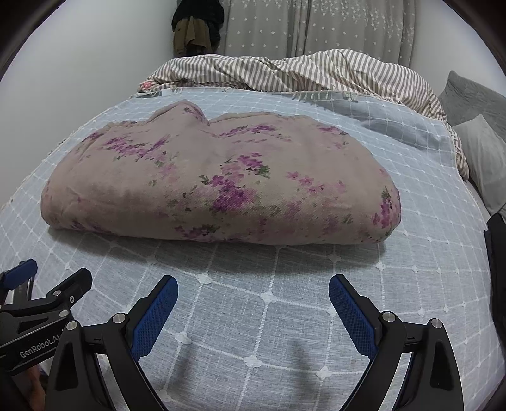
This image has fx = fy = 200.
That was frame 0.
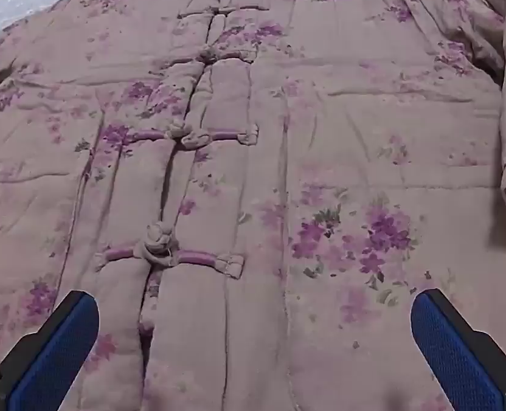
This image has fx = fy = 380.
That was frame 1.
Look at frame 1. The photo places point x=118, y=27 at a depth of 39.6 cm.
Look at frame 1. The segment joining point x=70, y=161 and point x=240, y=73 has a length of 16.5 cm.
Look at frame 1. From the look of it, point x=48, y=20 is 42.3 cm from the camera.
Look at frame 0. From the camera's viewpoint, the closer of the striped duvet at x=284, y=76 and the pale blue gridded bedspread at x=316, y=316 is the pale blue gridded bedspread.
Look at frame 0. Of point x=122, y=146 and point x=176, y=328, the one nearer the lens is point x=176, y=328.
